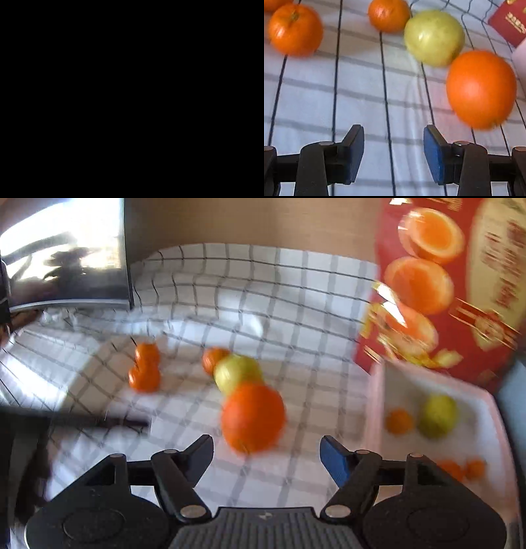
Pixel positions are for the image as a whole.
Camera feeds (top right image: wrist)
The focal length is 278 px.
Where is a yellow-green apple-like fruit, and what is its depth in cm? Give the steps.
Position in the image: (434, 36)
Edge pixels: (411, 17), (456, 57)
Size in the image = √((456 − 411)² + (57 − 17)²) = 60 px
True size ≈ 6.0 cm
Depth = focal length × true size ÷ size in the image = 278 × 6.0 ÷ 60 = 27.8 cm
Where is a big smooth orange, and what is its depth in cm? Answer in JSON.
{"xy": [480, 87], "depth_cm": 23.6}
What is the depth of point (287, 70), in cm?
22.4
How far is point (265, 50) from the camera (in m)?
0.225
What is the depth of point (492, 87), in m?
0.235
